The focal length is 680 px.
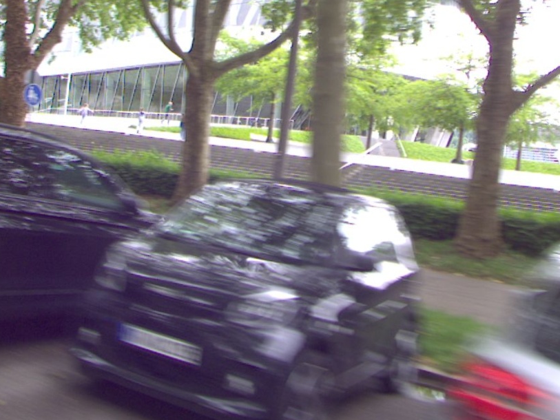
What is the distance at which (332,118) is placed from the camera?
746 cm

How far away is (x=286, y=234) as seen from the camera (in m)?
5.89

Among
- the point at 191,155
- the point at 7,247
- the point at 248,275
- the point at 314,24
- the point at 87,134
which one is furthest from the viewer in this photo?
the point at 87,134

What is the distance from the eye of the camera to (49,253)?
200 inches

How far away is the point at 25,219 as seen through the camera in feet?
15.9

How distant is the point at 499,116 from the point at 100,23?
19174mm

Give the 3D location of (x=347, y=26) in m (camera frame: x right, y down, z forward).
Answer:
(0.74, -1.94, 7.41)

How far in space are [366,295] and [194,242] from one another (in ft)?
4.01

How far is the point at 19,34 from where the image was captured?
20.3m

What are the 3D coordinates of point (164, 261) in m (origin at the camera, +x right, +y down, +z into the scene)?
(-0.71, 0.31, 4.20)

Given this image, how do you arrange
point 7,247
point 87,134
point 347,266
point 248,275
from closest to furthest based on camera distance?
point 248,275 < point 347,266 < point 7,247 < point 87,134

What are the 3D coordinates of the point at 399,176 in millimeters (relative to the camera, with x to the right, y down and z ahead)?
(4661, -1268, 26882)

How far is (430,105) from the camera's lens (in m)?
40.1

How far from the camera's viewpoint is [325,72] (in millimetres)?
7395

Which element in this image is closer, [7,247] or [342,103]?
[7,247]

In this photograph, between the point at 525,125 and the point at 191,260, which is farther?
the point at 525,125

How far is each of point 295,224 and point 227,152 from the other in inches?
1009

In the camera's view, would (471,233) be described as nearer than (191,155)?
Yes

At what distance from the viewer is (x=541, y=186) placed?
86.7 ft

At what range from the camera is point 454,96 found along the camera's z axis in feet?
128

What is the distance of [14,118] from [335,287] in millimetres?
18416

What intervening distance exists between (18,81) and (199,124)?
7087 mm

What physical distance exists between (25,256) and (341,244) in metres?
2.28
